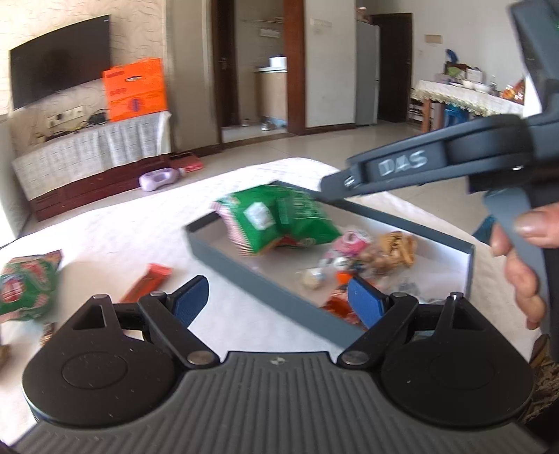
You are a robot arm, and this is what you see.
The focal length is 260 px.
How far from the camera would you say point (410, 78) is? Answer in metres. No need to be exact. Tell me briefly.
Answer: Looking through the camera, point (410, 78) is about 3.4 m away.
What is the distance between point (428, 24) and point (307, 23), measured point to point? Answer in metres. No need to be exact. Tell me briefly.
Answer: Straight-line distance, point (428, 24) to point (307, 23): 2.4 m.
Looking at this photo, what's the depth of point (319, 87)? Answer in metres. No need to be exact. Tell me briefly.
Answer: From where the picture was taken, point (319, 87) is about 2.6 m away.
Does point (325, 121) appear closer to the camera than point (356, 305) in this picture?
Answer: no
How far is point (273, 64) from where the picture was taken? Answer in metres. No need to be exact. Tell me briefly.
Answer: The range from the camera to point (273, 64) is 3.0 m.
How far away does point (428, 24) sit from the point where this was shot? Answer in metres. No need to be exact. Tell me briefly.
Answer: The distance between the lens and point (428, 24) is 2.7 m.
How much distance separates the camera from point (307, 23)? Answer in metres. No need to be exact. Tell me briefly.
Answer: Point (307, 23) sits 2.2 m from the camera.
